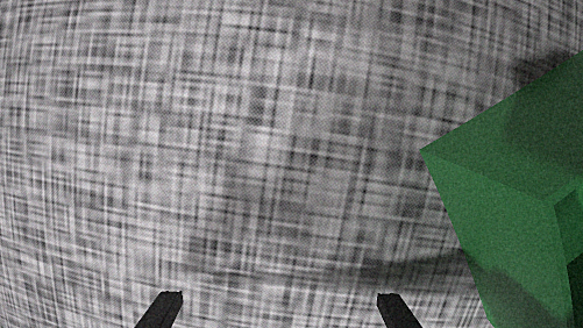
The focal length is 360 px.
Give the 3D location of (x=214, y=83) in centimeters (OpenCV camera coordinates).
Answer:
(-2.5, -2.7, 11.4)

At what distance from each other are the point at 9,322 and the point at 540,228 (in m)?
0.219

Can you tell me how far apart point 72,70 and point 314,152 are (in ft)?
0.308

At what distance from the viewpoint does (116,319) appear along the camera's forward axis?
129 millimetres

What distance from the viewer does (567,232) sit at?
117 mm

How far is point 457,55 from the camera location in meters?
0.111

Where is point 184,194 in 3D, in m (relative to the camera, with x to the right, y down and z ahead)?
(-0.037, 0.010, 0.120)

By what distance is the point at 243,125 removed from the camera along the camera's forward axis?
116 millimetres

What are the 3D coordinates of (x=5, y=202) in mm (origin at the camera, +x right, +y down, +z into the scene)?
(-125, 16, 122)

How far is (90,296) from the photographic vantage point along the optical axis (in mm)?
128

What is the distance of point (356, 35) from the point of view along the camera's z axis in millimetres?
111

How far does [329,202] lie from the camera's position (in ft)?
0.392

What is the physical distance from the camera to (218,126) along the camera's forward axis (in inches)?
4.56

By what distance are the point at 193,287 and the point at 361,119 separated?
86 millimetres

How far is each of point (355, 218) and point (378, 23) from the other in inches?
2.59

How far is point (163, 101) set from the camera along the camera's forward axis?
0.115 metres
